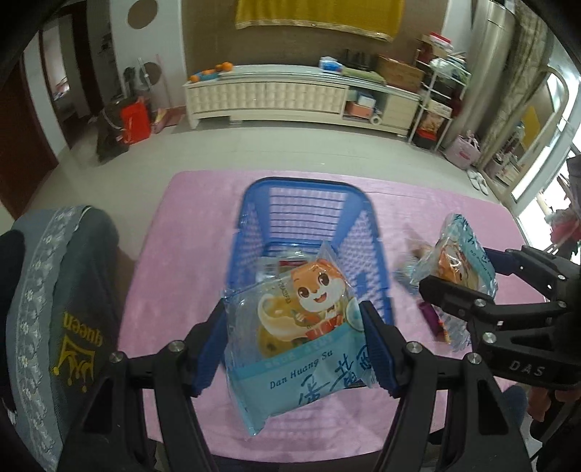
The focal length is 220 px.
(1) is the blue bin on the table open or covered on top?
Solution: open on top
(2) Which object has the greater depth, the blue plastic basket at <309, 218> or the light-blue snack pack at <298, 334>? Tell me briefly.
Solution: The blue plastic basket lies farther out.
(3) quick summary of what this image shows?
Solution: Black gripper jaws hold a snack pack with a cartoon character over an open blue bin on a pink-covered table, with a second gripper at the right and a long low cabinet along the back wall.
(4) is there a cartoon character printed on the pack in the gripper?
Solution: Yes, a smiling cartoon character is printed on it.
